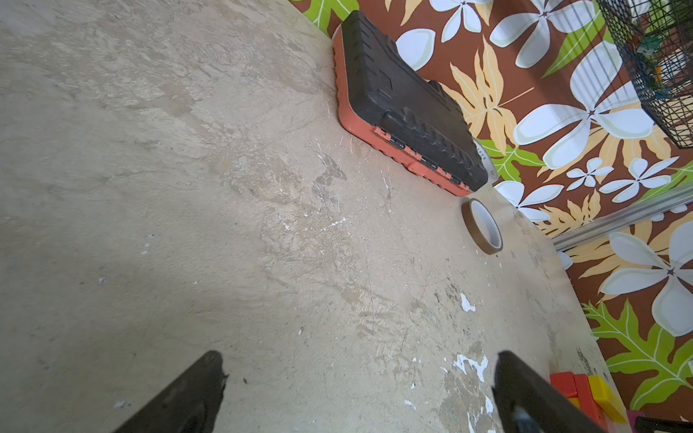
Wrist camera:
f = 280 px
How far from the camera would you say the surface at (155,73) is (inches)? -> The surface at (155,73) sits about 8.1 inches away.
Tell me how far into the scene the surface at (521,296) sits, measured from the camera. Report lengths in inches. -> 17.8 inches from the camera.
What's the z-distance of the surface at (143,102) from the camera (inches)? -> That's 7.5 inches.
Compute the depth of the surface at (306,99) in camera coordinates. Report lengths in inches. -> 12.2 inches, roughly.
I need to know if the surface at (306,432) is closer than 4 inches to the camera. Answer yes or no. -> no
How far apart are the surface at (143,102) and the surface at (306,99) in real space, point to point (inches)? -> Best guess: 6.3 inches.
